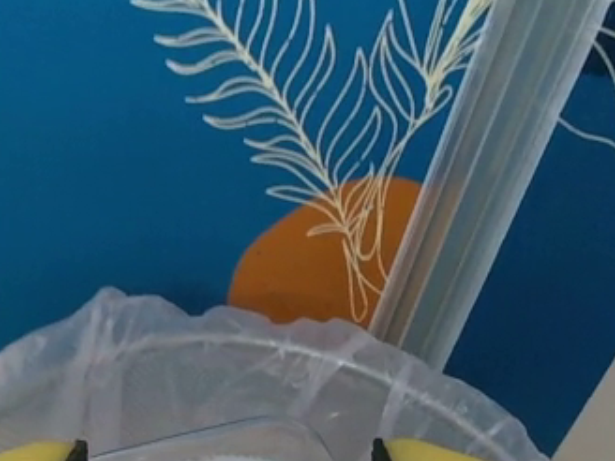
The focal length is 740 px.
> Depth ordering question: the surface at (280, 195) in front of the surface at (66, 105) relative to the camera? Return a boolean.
false
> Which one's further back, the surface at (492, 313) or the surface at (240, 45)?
the surface at (492, 313)
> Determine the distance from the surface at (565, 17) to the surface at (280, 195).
172 mm
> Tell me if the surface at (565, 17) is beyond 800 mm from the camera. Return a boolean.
false
